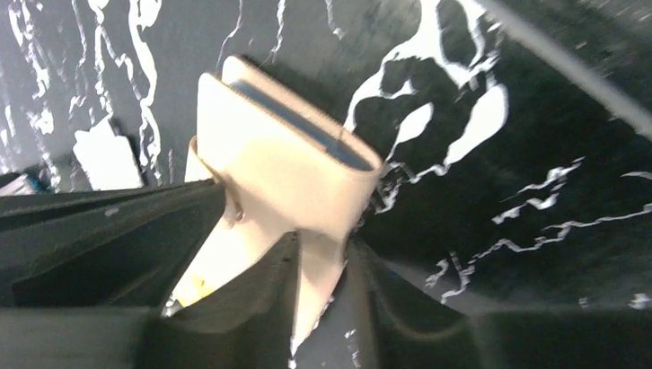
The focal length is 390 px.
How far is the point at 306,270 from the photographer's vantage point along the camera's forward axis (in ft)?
0.509

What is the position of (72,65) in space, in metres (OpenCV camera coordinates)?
(-0.169, -0.079, 0.260)

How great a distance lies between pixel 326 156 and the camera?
0.125 m

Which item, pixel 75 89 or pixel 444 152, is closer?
pixel 444 152

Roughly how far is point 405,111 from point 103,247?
0.098 meters

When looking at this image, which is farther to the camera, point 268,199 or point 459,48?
point 268,199

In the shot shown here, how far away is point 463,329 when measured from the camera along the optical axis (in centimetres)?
3.9

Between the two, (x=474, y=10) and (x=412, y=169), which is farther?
(x=412, y=169)

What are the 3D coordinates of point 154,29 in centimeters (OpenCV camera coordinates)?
(-8.0, -7.3, 18.3)

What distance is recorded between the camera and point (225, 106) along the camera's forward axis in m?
0.140

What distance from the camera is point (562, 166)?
0.094 m

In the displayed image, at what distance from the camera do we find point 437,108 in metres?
0.109

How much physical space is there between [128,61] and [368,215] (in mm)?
159

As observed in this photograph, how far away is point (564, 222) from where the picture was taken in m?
0.099

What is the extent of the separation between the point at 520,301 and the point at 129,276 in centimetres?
12.2

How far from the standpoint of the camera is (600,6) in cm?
9.1

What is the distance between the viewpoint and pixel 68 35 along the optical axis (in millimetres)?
244

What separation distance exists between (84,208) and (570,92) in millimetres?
141

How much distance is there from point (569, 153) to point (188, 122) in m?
0.165

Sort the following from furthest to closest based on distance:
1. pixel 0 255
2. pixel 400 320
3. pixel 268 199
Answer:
pixel 268 199 → pixel 0 255 → pixel 400 320

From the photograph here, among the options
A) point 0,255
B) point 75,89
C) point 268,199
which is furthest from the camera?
point 75,89

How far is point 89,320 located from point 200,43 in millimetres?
153

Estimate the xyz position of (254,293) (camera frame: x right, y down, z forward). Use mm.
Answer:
(-16, 25, 87)
